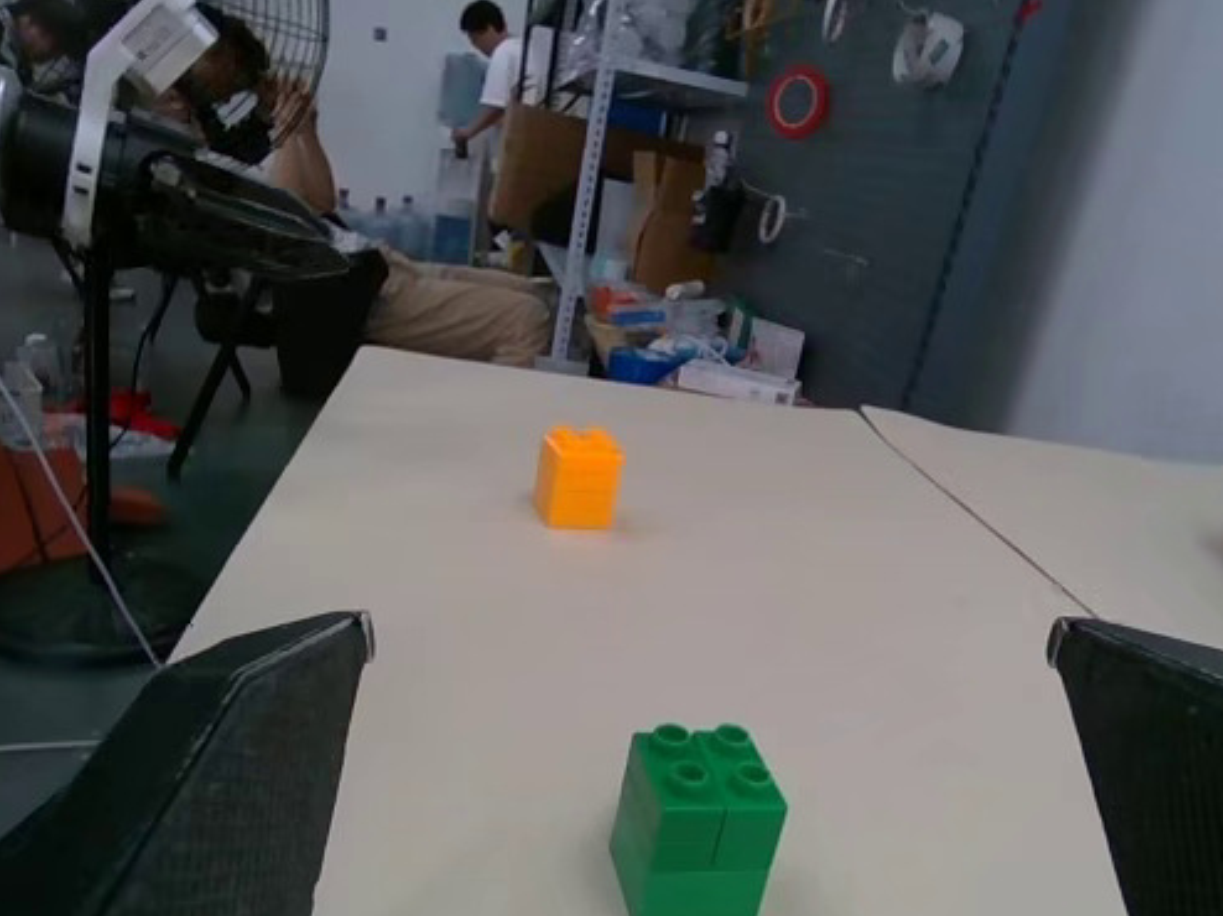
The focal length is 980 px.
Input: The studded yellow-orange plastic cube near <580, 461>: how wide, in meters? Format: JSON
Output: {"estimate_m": 0.038}
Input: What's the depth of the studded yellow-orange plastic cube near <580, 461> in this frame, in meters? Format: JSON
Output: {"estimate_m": 0.440}
